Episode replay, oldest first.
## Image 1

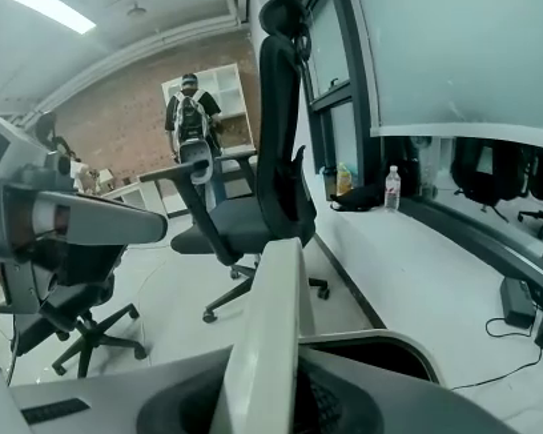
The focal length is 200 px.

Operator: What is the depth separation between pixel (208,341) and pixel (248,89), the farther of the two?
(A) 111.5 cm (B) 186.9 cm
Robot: B
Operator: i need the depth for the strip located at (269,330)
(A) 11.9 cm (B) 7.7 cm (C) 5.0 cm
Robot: B
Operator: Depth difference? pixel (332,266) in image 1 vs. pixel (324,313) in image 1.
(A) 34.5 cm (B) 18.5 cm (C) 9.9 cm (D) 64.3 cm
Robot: A
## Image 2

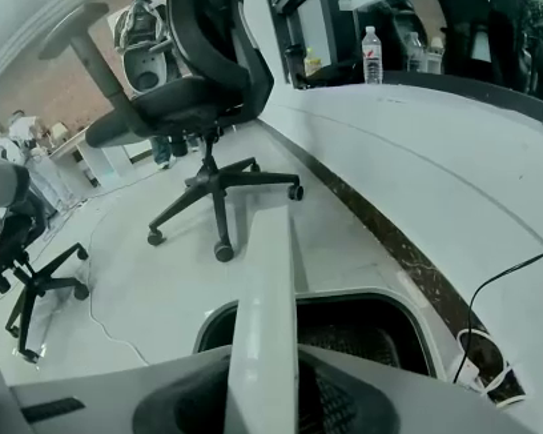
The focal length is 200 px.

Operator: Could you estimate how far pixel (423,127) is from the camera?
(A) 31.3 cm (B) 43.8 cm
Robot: A
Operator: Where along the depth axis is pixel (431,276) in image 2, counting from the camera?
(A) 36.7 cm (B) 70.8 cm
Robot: A
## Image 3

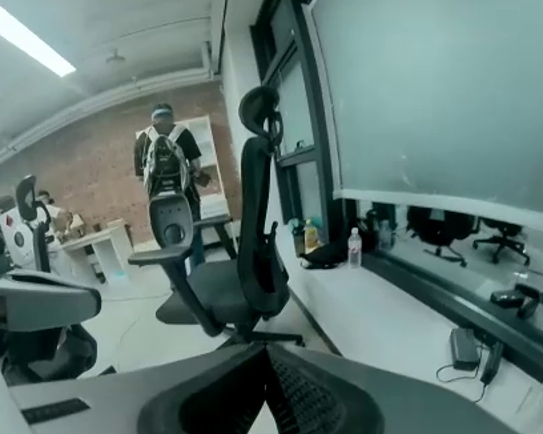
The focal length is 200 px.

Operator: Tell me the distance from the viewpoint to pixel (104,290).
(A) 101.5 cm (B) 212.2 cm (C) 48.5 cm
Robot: B
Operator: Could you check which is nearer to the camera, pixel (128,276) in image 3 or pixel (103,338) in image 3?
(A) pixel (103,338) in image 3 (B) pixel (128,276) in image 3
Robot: A
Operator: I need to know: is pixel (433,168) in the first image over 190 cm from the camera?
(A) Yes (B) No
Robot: B
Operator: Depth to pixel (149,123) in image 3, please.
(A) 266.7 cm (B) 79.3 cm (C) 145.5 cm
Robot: A
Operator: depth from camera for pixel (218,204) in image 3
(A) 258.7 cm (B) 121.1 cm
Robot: A
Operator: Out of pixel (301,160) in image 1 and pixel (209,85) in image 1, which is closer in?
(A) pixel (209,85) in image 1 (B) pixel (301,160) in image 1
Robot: B
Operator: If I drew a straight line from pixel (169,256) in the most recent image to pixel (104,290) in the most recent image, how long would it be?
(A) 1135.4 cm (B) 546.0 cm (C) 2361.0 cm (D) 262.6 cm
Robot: D
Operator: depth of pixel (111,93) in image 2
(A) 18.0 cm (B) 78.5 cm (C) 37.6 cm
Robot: C
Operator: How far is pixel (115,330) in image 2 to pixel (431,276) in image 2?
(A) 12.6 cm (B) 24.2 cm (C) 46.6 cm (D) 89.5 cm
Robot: D
